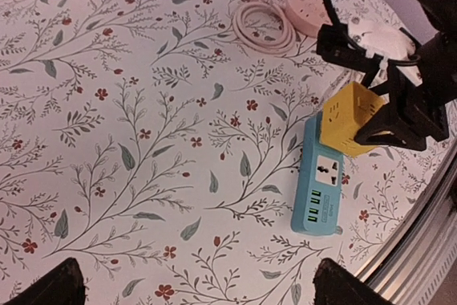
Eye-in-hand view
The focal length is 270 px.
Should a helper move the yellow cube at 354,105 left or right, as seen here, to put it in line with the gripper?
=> left
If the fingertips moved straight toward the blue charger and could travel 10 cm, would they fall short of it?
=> Yes
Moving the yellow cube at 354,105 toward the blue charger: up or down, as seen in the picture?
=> down
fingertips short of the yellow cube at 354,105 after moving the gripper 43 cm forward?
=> No
